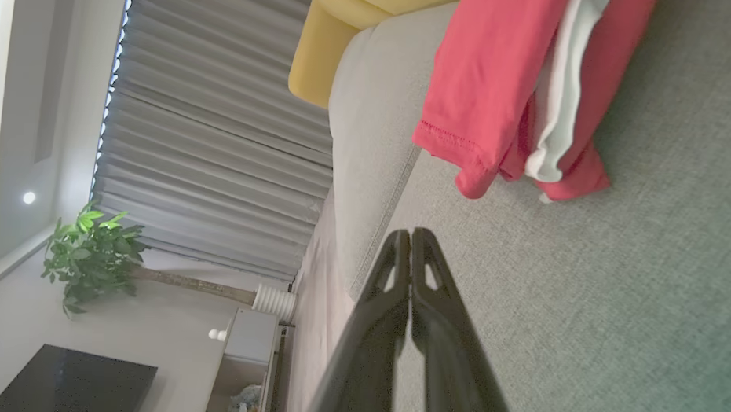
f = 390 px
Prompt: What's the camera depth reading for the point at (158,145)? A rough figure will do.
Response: Around 12 ft.

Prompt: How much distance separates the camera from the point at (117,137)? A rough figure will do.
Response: Looks like 12 ft.

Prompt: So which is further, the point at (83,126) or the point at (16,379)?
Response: The point at (83,126) sits farther back.

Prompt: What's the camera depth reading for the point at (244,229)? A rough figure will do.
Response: 13 ft.

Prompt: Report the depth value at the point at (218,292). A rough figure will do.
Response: Depth: 12 ft.

